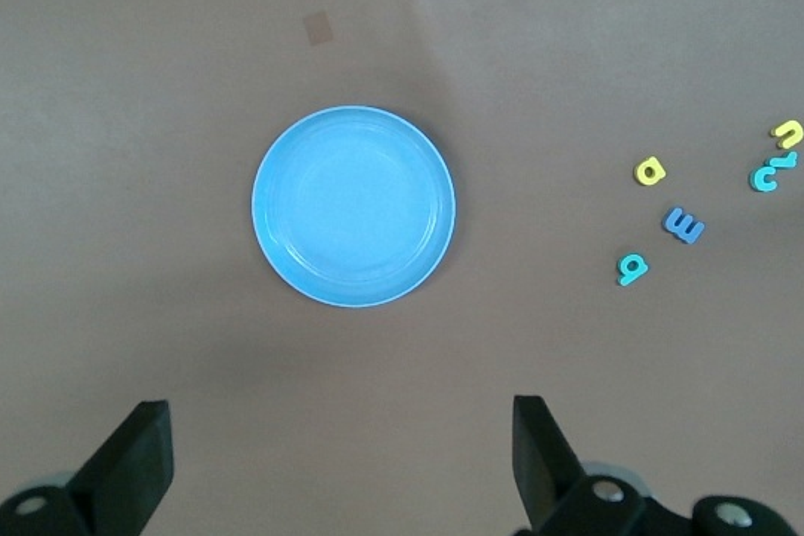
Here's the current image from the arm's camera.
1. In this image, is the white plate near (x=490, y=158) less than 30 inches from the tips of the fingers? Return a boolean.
white plate not visible
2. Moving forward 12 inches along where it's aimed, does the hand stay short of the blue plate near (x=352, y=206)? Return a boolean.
true
